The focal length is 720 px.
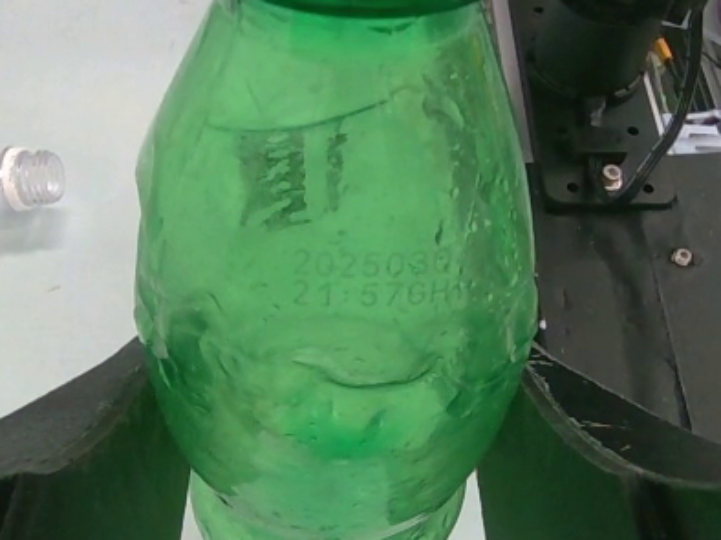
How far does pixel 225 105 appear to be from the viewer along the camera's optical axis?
7.9 cm

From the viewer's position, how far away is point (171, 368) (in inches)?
3.81

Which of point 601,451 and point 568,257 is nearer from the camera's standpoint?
point 601,451

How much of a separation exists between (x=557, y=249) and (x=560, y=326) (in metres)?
0.043

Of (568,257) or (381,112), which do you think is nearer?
(381,112)

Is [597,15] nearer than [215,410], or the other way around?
[215,410]

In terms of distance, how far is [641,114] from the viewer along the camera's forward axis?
1.328 feet

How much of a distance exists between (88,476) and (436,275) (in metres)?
0.045

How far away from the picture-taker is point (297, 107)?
0.076 m

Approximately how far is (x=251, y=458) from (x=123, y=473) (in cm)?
1.7

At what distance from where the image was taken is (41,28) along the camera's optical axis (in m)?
0.452

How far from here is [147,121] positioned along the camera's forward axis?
1.357 ft

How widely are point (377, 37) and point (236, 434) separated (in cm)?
5.4

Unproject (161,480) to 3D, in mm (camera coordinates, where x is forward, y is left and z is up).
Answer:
(107, 30, -31)

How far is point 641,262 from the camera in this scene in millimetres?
362

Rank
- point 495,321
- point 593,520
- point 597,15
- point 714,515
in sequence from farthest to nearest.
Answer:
point 597,15 > point 495,321 > point 593,520 > point 714,515

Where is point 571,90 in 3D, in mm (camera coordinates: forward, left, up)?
(403, -120, 102)

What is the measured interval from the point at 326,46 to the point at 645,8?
12.14 inches

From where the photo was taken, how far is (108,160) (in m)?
0.399

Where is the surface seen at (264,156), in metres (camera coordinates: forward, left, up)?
(0.079, 0.011, 0.013)

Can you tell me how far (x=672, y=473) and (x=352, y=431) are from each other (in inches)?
1.53

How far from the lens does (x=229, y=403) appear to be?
92 mm

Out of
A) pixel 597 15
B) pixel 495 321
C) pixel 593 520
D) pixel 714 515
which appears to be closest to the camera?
pixel 714 515
